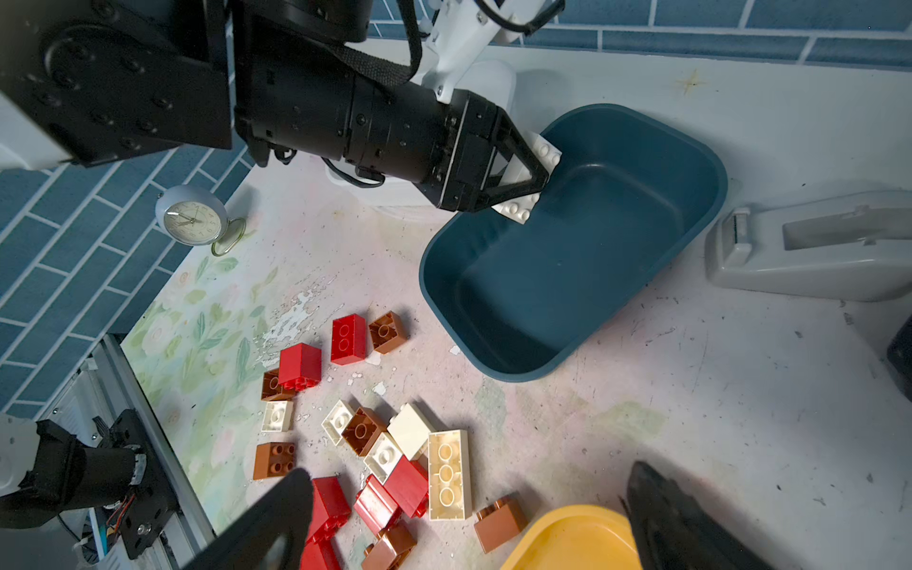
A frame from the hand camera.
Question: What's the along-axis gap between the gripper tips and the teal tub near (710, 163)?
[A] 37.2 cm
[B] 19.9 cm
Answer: B

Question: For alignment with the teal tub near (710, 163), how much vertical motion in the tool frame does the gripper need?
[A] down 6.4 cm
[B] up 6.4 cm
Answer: B

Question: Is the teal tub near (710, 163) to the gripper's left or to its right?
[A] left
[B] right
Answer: B

